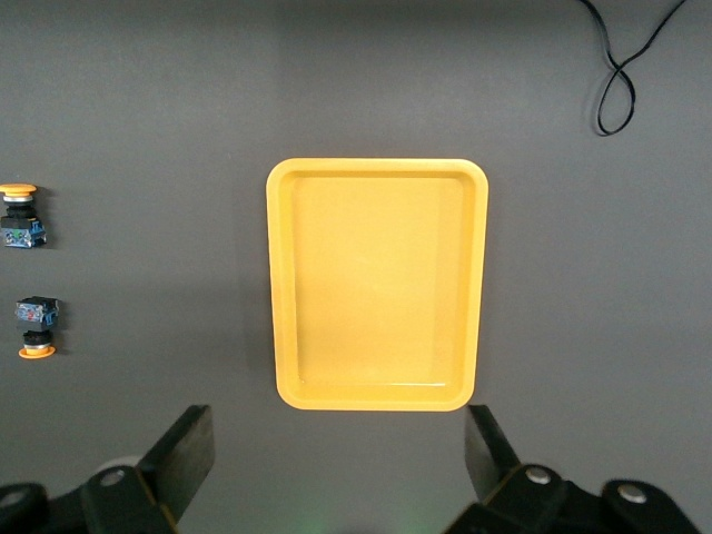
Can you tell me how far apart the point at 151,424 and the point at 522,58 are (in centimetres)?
70.1

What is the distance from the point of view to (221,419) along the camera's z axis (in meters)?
0.627

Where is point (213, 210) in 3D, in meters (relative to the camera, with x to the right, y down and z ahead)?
(-0.188, -0.075, 0.554)

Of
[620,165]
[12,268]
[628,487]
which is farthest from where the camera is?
[12,268]

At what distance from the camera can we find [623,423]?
23.96 inches

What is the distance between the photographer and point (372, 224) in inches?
21.61

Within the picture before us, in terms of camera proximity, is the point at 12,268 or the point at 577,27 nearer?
the point at 577,27

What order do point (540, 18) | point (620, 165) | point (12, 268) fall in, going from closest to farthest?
point (540, 18)
point (620, 165)
point (12, 268)

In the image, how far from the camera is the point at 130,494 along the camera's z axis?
0.098 m

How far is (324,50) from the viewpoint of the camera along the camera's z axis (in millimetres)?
504

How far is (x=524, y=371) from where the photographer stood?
59.4 cm

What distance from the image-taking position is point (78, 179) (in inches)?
21.65

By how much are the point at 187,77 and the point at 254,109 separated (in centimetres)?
8.8

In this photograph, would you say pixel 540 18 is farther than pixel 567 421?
No

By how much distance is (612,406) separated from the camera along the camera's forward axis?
1.978 ft

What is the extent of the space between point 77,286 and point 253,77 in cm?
37.0

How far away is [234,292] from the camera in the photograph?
22.80 inches

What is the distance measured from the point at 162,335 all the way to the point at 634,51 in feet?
2.275

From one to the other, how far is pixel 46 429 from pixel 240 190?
47.7 cm

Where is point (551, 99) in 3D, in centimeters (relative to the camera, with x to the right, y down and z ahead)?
(22.9, -20.1, 50.9)

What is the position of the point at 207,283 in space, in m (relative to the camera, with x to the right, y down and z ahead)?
(-0.204, 0.019, 0.577)

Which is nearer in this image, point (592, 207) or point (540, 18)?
point (540, 18)

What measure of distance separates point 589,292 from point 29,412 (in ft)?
2.680
